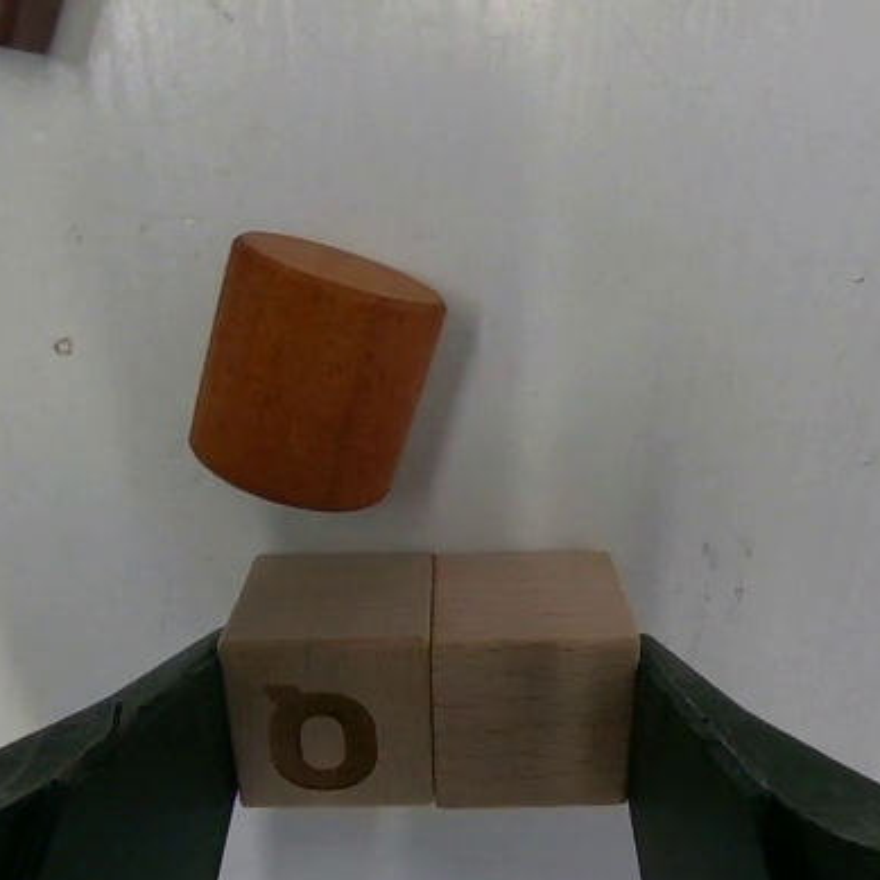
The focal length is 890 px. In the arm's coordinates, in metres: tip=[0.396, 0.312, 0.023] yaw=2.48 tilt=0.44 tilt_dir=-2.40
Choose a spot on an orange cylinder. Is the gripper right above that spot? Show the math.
Orange cylinder: at (324, 338)
Spot straight below the gripper: (434, 648)
Gap right in the picture ≈ -0.012 m
Gap up in the picture ≈ 0.056 m
Picture right, in the arm's axes = (cos(yaw), sin(yaw)) = (cos(2.48), sin(2.48)) = (-0.789, 0.614)
Picture up, in the arm's axes = (-sin(yaw), cos(yaw)) = (-0.614, -0.789)
Move = gap right × picture right + gap up × picture up = -0.012 × (-0.789, 0.614) + 0.056 × (-0.614, -0.789) = (-0.025, -0.052) m
New position = tip + move = (0.396, 0.312) + (-0.025, -0.052) = (0.371, 0.260) m
Distance to move = √((-0.025)² + (-0.052)²) = 0.058 m
Lined up (within 0.02 m)? 0.058 ≥ 0.02, so no
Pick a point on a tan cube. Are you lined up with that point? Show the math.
Tan cube: at (535, 634)
Spot straight below the gripper: (434, 648)
Gap right in the picture ≈ 0.015 m
Gap up in the picture ≈ 0.014 m
Picture right, in the arm's axes = (cos(yaw), sin(yaw)) = (cos(2.48), sin(2.48)) = (-0.789, 0.614)
Picture up, in the arm's axes = (-sin(yaw), cos(yaw)) = (-0.614, -0.789)
Move = gap right × picture right + gap up × picture up = 0.015 × (-0.789, 0.614) + 0.014 × (-0.614, -0.789) = (-0.020, -0.002) m
New position = tip + move = (0.396, 0.312) + (-0.020, -0.002) = (0.376, 0.310) m
Distance to move = √((-0.020)² + (-0.002)²) = 0.02010 m
Lined up (within 0.02 m)? 0.02010 ≥ 0.02, so no
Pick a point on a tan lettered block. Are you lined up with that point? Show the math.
Tan lettered block: at (324, 639)
Spot straight below the gripper: (434, 648)
Gap right in the picture ≈ -0.015 m
Gap up in the picture ≈ 0.014 m
Picture right, in the arm's axes = (cos(yaw), sin(yaw)) = (cos(2.48), sin(2.48)) = (-0.789, 0.614)
Picture up, in the arm's axes = (-sin(yaw), cos(yaw)) = (-0.614, -0.789)
Move = gap right × picture right + gap up × picture up = -0.015 × (-0.789, 0.614) + 0.014 × (-0.614, -0.789) = (0.003, -0.020) m
New position = tip + move = (0.396, 0.312) + (0.003, -0.020) = (0.399, 0.292) m
Distance to move = √(0.003² + (-0.020)²) = 0.02022 m
Lined up (within 0.02 m)? 0.02022 ≥ 0.02, so no
